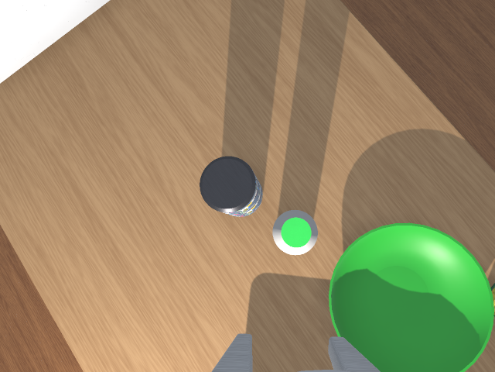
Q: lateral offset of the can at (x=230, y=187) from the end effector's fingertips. 3.8 cm to the left
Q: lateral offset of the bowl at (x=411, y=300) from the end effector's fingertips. 20.3 cm to the right
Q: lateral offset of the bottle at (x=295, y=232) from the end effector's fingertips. 2.9 cm to the right
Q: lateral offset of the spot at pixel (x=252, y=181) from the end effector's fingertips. 1.4 cm to the left
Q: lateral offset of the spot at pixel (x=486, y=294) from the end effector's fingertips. 27.4 cm to the right
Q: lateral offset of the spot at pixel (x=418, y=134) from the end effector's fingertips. 22.6 cm to the right
